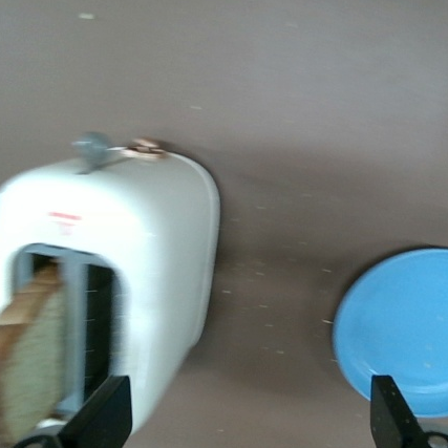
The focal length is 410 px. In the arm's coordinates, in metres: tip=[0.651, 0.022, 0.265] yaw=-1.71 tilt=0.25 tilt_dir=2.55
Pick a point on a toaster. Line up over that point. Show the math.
Toaster: pixel (164, 257)
Spot straight below the gripper: (296, 209)
Gap right in the image ≈ -0.085 m
Gap up in the image ≈ 0.003 m
Image right, in the arm's axes = (cos(yaw), sin(yaw)) = (cos(-1.71), sin(-1.71)) = (-0.139, -0.990)
Image up, in the arm's axes = (-sin(yaw), cos(yaw)) = (0.990, -0.139)
Move = gap right × image right + gap up × image up = -0.085 × (-0.139, -0.990) + 0.003 × (0.990, -0.139) = (0.015, 0.084) m
Target = tip + move = (0.651, 0.022) + (0.015, 0.084) = (0.666, 0.106) m
Distance to move = √(0.015² + 0.084²) = 0.085 m
Lined up before moving (within 0.02 m)? 0.085 ≥ 0.02, so no
